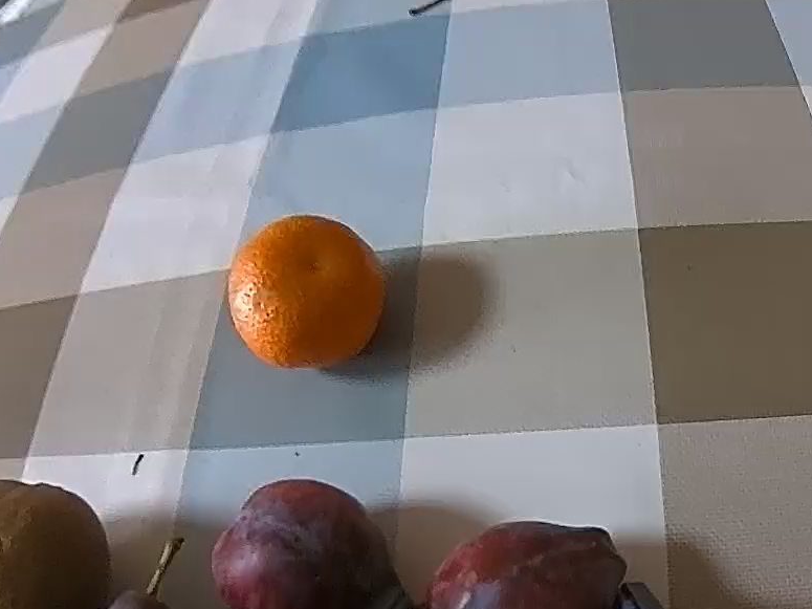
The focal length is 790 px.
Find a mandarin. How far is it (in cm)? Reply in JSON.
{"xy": [306, 290], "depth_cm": 20.0}
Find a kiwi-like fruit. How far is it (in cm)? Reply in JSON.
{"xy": [17, 578], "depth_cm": 15.5}
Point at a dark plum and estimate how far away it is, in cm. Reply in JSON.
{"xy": [519, 608], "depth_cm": 13.0}
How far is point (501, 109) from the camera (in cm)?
27.7
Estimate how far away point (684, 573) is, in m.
0.18
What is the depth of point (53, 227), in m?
0.28
